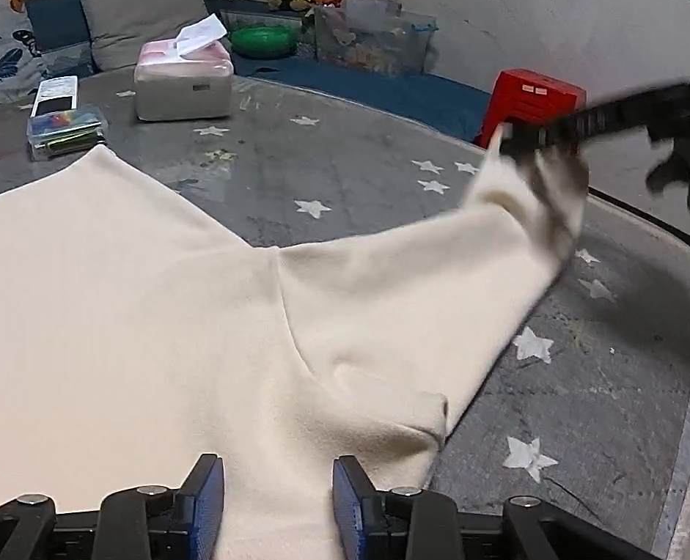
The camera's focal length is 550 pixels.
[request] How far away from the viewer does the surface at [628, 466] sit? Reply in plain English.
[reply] The distance between the lens and the surface at [628, 466] is 19.1cm.
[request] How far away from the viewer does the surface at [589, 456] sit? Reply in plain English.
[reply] The distance between the lens and the surface at [589, 456] is 19.4cm.
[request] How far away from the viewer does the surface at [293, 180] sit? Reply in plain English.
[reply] The distance between the lens and the surface at [293, 180] is 36.6cm.
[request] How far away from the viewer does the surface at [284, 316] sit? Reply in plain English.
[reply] The distance between the lens and the surface at [284, 316] is 21.7cm.
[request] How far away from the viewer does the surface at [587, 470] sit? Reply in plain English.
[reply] The distance between the lens and the surface at [587, 470] is 18.8cm.
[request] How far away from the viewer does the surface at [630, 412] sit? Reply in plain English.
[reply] The distance between the lens and the surface at [630, 412] is 21.8cm.
